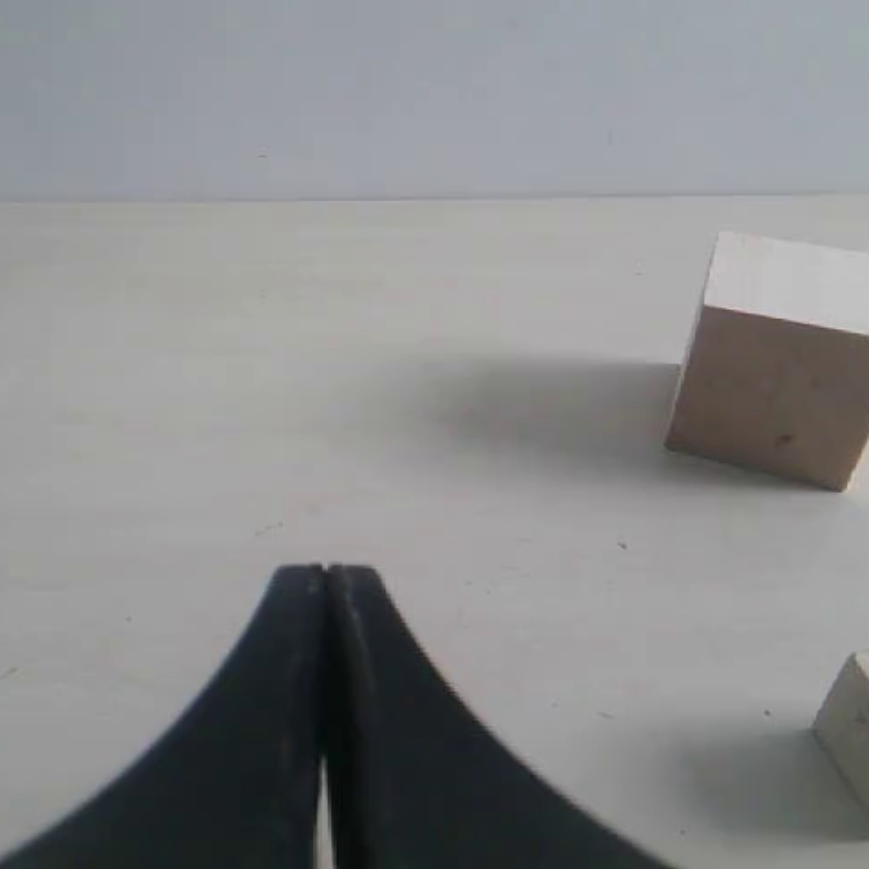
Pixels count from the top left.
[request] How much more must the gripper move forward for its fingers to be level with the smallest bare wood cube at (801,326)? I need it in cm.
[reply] ~25.6 cm.
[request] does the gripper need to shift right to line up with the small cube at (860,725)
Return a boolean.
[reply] True
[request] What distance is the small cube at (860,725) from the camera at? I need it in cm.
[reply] ~27.1 cm.
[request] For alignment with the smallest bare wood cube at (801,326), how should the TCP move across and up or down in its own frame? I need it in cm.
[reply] Right 19.4 cm; down 3.2 cm.
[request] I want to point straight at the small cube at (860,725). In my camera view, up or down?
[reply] Down.
